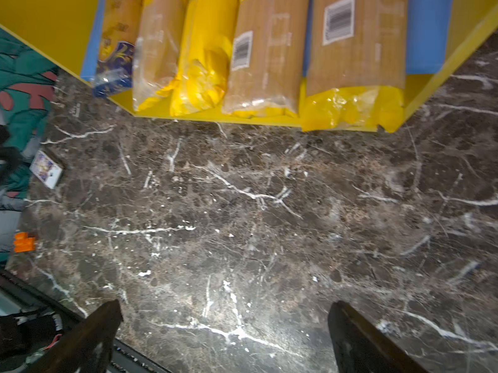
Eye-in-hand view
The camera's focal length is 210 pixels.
Query: What left-right shift would put the TCP in line with the half-yellow pasta package seen at (357,65), in centimetres?
Result: right by 11.5
Query: How far must you still advance to be level with the half-yellow pasta package seen at (357,65), in centimetres?
Result: 14.6
Query: In the gripper frame, how far must I translate up or down so I'm aligned with the half-yellow pasta package seen at (357,65), in centimetres?
Result: up by 9.8
